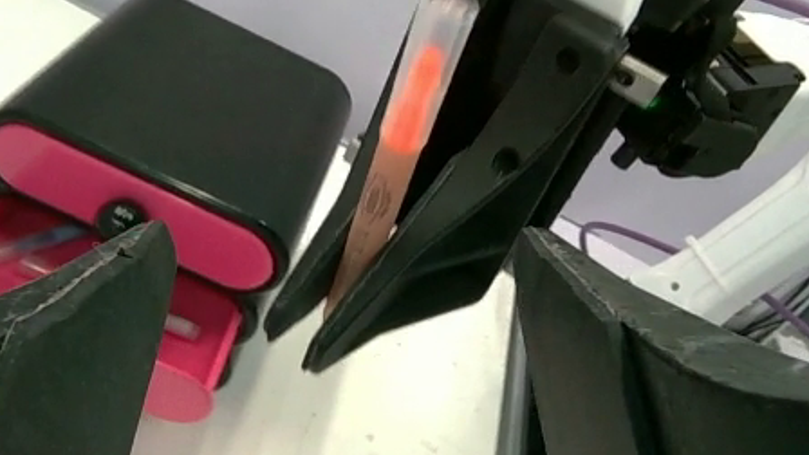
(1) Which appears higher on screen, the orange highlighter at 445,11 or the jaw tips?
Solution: The orange highlighter at 445,11.
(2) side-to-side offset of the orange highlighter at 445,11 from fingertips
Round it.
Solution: 2 centimeters to the right.
